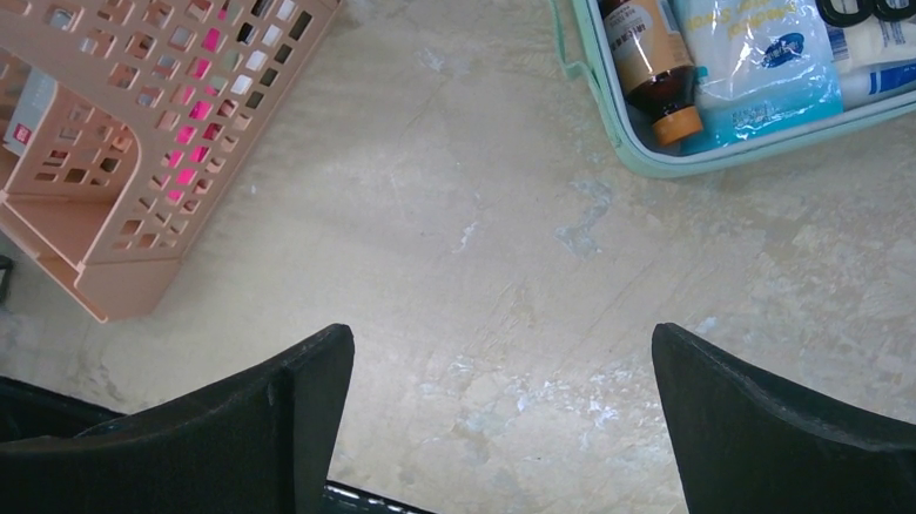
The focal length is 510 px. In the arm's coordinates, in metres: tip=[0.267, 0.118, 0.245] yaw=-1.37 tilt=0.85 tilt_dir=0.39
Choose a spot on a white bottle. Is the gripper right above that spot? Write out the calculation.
White bottle: pixel (873, 83)
Where the gripper would land: (572, 280)
Gap right in the image ≈ 0.179 m
Gap up in the image ≈ 0.121 m
Image right, in the arm's axes = (cos(yaw), sin(yaw)) = (cos(-1.37), sin(-1.37)) = (0.199, -0.980)
Image up, in the arm's axes = (-sin(yaw), cos(yaw)) = (0.980, 0.199)
Move = gap right × image right + gap up × image up = 0.179 × (0.199, -0.980) + 0.121 × (0.980, 0.199) = (0.154, -0.151) m
Target = tip + move = (0.267, 0.118) + (0.154, -0.151) = (0.421, -0.033) m
Distance to move = √(0.154² + (-0.151)²) = 0.216 m
Lined up (within 0.02 m)? 0.216 ≥ 0.02, so no
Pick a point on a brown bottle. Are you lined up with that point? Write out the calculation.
Brown bottle: pixel (654, 67)
Where the gripper would land: (572, 280)
Gap right in the image ≈ 0.054 m
Gap up in the image ≈ 0.133 m
Image right, in the arm's axes = (cos(yaw), sin(yaw)) = (cos(-1.37), sin(-1.37)) = (0.199, -0.980)
Image up, in the arm's axes = (-sin(yaw), cos(yaw)) = (0.980, 0.199)
Move = gap right × image right + gap up × image up = 0.054 × (0.199, -0.980) + 0.133 × (0.980, 0.199) = (0.141, -0.026) m
Target = tip + move = (0.267, 0.118) + (0.141, -0.026) = (0.408, 0.092) m
Distance to move = √(0.141² + (-0.026)²) = 0.143 m
Lined up (within 0.02 m)? 0.143 ≥ 0.02, so no
